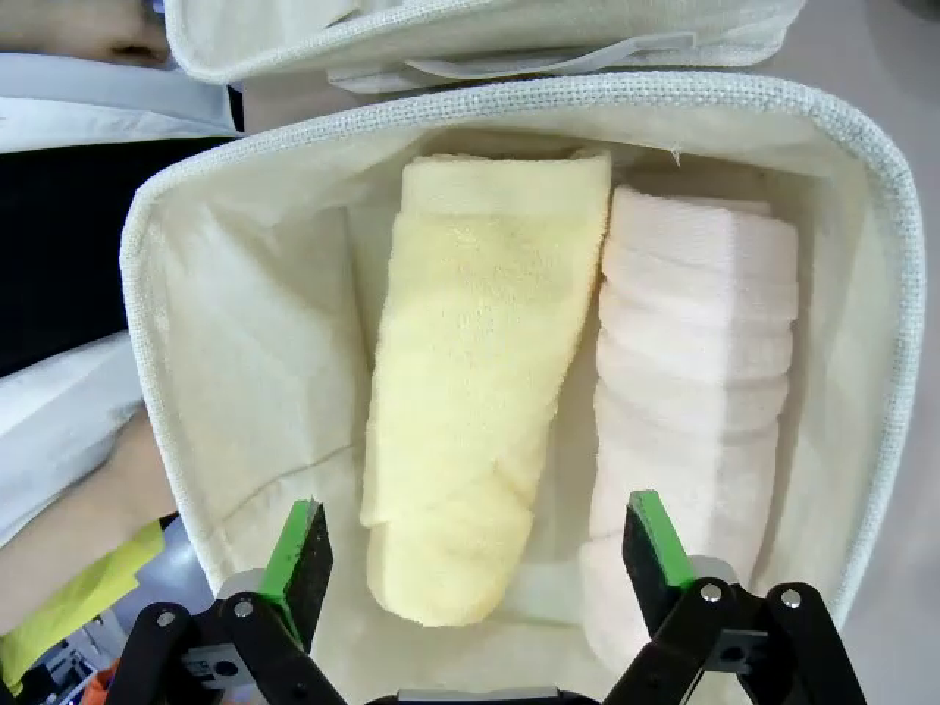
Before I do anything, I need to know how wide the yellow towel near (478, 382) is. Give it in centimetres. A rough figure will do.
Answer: About 7 cm across.
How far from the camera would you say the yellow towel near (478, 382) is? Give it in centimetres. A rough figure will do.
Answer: It's 20 cm away.
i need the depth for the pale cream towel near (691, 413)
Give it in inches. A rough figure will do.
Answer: Roughly 7 in from the viewpoint.
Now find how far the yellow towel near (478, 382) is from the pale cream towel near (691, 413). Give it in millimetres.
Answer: approx 79 mm
